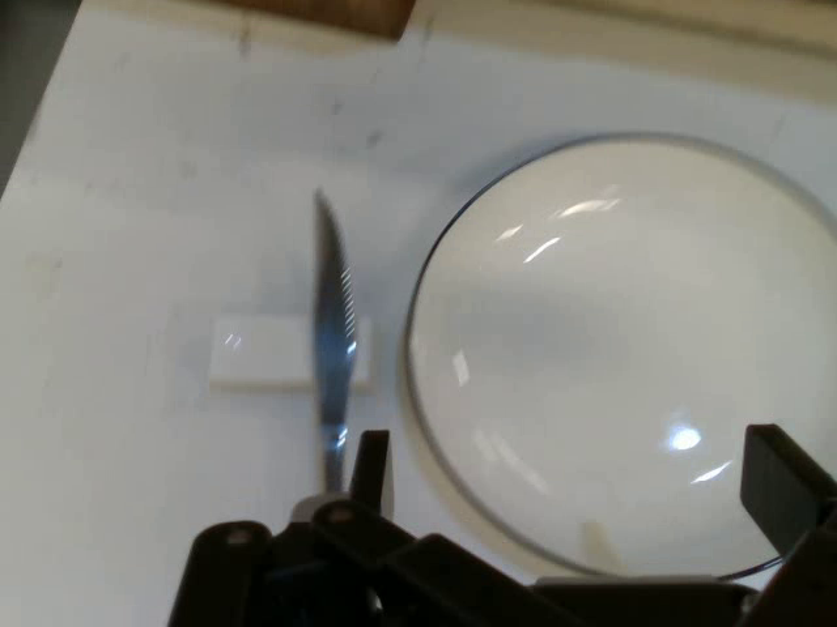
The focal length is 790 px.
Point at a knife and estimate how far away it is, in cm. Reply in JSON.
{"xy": [335, 342], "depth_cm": 35.2}
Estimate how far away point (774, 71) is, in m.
0.378
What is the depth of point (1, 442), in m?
0.361
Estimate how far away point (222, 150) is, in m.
0.402
